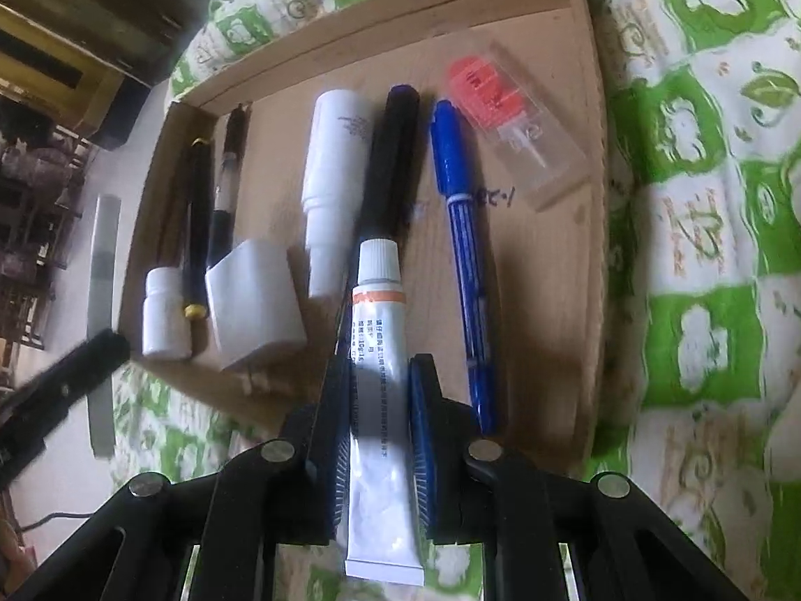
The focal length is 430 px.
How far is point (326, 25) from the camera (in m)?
0.216
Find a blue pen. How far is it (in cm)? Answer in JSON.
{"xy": [465, 235], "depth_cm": 15.8}
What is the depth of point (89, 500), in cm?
150.3
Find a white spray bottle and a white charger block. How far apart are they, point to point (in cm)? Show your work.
White spray bottle: at (335, 179), depth ≈ 18.3 cm
White charger block: at (255, 301), depth ≈ 19.4 cm
Offset across the image ≈ 6.6 cm
Depth offset = 19.4 - 18.3 = 1.1 cm
Distance = sqrt(offset across the image^2 + depth offset^2) = sqrt(6.6^2 + 1.1^2) = 6.7 cm
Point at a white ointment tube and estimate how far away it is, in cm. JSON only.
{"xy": [379, 319], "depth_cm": 11.6}
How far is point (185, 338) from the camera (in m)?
0.252
